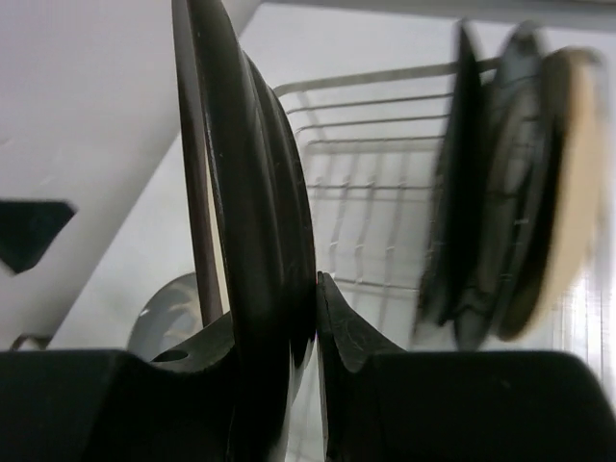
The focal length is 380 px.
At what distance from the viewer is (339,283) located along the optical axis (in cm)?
41.9

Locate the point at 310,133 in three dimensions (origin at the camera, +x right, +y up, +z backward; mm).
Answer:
(1, 136, -515)

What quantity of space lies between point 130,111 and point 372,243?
44.4cm

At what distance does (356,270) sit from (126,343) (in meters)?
0.34

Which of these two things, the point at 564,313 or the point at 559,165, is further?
the point at 564,313

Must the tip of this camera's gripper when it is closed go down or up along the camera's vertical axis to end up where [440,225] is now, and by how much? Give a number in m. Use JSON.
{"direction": "up", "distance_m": 0.023}

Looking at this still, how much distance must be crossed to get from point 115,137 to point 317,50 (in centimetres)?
34.1

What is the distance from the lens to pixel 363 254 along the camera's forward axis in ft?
1.38

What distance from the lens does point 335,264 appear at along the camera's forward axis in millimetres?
430

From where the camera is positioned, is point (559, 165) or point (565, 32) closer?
point (559, 165)

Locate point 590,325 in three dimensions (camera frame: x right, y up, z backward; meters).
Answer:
(0.235, -0.077, -0.315)

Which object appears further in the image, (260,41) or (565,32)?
(260,41)

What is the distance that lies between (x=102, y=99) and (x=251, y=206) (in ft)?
1.94

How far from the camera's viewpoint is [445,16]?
49.2 cm

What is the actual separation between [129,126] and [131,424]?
66.6 cm

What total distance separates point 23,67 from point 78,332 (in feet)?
1.22

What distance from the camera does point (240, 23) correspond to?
26.55 inches

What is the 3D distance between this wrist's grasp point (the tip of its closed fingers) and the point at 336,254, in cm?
28.7

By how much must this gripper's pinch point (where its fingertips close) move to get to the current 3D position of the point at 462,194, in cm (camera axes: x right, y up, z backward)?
(8.4, 3.9, -4.7)

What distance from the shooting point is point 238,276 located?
80 millimetres

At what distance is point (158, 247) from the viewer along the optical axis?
55.9cm

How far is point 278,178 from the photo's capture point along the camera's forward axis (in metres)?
0.11

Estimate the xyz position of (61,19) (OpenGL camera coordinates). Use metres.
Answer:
(-0.321, 0.276, -0.485)

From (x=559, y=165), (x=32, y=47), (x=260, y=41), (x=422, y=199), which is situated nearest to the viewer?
(x=559, y=165)

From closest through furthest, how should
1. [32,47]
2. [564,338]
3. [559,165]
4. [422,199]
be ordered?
[559,165]
[564,338]
[422,199]
[32,47]

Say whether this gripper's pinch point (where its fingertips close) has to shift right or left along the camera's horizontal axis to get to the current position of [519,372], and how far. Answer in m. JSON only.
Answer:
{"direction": "right", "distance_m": 0.024}

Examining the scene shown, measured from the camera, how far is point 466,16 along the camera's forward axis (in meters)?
0.48
